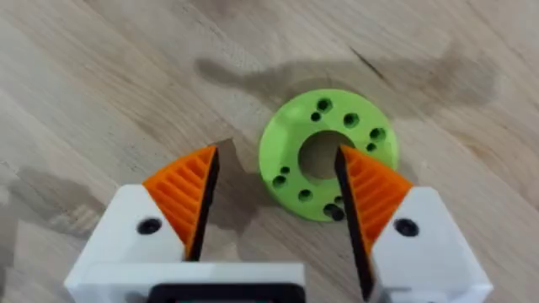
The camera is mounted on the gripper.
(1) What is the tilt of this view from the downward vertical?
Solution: 12 deg
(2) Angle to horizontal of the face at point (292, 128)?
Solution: 3 deg
